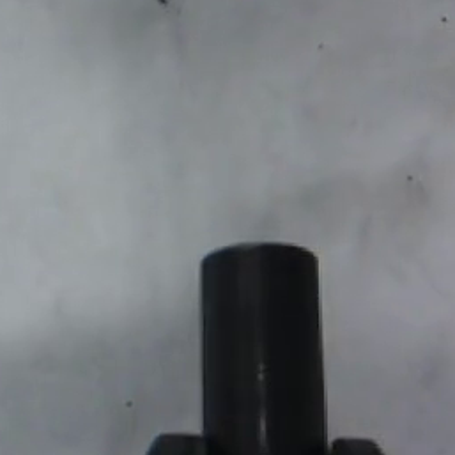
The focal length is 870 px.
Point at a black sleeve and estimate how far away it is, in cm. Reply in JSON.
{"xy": [264, 358], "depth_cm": 11.6}
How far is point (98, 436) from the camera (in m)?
0.16
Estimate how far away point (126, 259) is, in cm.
15.5
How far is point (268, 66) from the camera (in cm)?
15.7
